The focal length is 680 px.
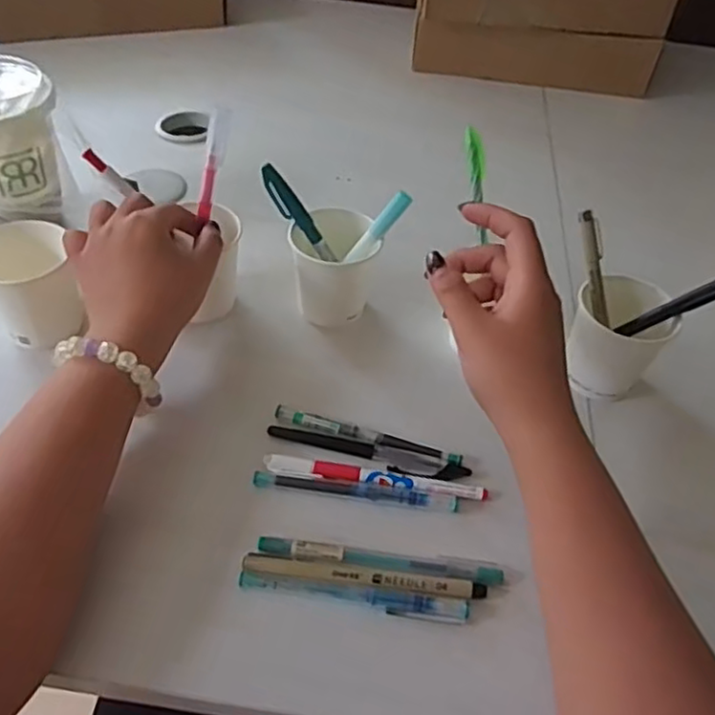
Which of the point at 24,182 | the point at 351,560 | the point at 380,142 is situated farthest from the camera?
the point at 380,142

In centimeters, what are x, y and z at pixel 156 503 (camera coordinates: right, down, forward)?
(-12.3, 8.9, 41.3)

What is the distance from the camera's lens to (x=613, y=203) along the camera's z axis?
88.8 centimetres

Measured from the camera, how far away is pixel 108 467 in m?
0.386

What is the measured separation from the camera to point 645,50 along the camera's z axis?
2.683 ft

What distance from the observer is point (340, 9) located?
94.1 cm

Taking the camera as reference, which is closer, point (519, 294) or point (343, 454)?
point (519, 294)

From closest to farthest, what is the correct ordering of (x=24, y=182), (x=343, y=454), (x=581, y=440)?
1. (x=581, y=440)
2. (x=343, y=454)
3. (x=24, y=182)

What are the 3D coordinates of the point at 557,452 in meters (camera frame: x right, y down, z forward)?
(0.104, 0.049, 0.352)

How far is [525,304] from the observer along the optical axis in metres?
0.365

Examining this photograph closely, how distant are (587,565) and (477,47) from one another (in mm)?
696

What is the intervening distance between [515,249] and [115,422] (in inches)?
9.79

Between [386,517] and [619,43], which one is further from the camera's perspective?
[619,43]

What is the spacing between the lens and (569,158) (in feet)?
2.889

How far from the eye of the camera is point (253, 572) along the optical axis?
0.383 meters

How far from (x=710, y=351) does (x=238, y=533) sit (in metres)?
0.507

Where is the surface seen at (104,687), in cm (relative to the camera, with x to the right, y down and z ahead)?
(-12.9, 16.8, 34.2)

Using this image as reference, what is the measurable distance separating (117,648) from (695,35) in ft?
3.610

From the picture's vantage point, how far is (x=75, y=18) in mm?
849

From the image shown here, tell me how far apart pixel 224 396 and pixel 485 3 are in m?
0.595

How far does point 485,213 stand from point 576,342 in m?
0.158

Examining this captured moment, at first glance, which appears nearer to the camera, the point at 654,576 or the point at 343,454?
the point at 654,576

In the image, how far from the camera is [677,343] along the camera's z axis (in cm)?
68.6
